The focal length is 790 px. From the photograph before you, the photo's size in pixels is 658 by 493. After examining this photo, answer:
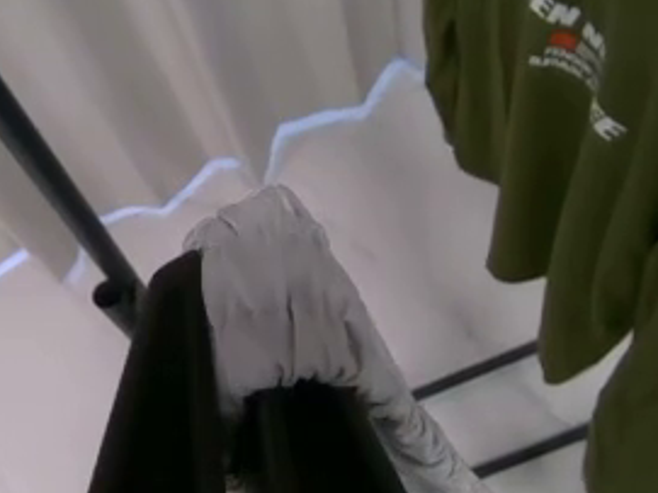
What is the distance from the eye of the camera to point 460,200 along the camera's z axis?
4.759ft

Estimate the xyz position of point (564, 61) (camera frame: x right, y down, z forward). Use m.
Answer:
(0.151, -0.123, 0.584)

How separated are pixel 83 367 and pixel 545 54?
3.450 ft

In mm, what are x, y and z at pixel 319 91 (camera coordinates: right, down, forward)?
(-26, -278, 1465)

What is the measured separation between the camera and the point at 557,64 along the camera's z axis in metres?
0.59

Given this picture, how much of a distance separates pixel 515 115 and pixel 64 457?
1.00m

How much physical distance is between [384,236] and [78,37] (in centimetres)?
62.1

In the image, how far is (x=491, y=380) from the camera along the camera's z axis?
1.28m

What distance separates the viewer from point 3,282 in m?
1.50

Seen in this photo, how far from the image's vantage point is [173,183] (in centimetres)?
152.8

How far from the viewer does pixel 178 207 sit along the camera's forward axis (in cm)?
153.1

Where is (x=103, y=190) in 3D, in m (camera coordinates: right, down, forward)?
(-0.429, -0.108, 1.453)

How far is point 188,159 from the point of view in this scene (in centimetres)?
149.4

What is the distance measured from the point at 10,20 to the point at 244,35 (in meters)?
0.37

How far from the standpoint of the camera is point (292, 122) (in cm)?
151.5

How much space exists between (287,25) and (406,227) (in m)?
0.40

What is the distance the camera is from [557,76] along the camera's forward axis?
0.60m

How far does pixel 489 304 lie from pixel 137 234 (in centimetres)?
65.3
